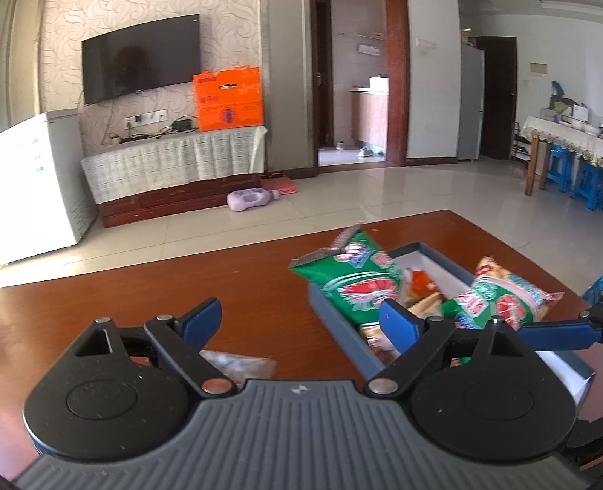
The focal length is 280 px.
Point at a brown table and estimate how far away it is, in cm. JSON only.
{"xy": [151, 287], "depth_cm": 35.6}
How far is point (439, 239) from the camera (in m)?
0.458
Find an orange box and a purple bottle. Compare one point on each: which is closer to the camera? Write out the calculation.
Orange box: at (228, 98), depth ≈ 153.1 cm
Purple bottle: at (251, 199), depth ≈ 173.5 cm
Comparison: 153.1 < 173.5
Closer to the camera: orange box
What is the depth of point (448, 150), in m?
2.853
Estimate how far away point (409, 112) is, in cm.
248.2
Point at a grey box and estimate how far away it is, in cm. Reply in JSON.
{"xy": [335, 320], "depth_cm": 25.9}
